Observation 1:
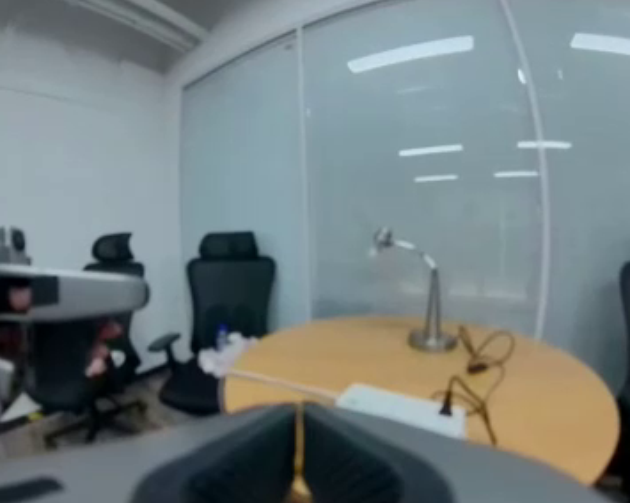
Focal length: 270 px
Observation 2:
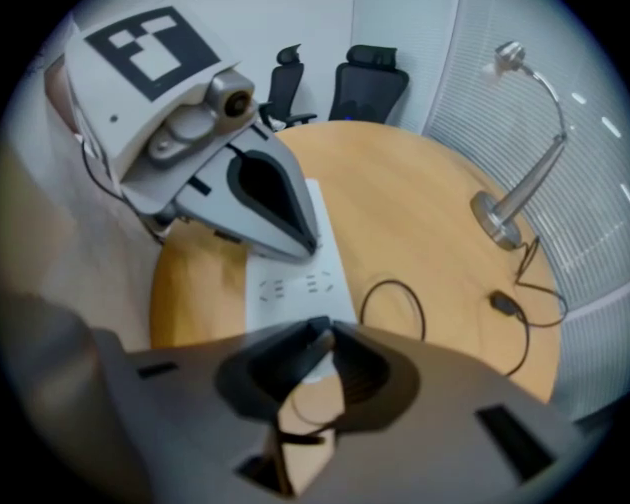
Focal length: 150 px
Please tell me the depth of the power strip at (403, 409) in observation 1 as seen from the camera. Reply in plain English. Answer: The range from the camera to the power strip at (403, 409) in observation 1 is 420 millimetres.
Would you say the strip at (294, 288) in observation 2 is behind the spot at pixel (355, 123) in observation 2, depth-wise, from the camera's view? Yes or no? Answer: no
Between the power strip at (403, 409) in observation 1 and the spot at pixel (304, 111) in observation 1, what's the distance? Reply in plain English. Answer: distance from the power strip at (403, 409) in observation 1 to the spot at pixel (304, 111) in observation 1 is roughly 1455 millimetres
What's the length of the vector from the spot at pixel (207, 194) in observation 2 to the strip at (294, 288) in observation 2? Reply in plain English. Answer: The distance of the spot at pixel (207, 194) in observation 2 from the strip at (294, 288) in observation 2 is about 95 millimetres.
